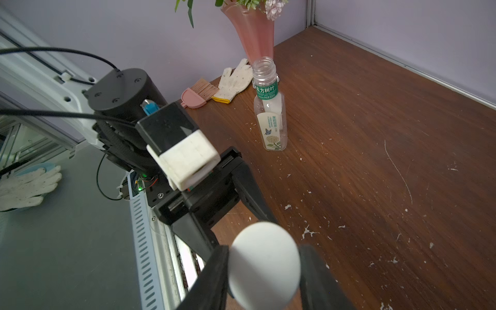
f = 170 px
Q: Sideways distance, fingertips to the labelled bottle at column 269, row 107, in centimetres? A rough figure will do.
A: right: 2
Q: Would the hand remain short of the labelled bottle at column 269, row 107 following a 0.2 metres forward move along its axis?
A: yep
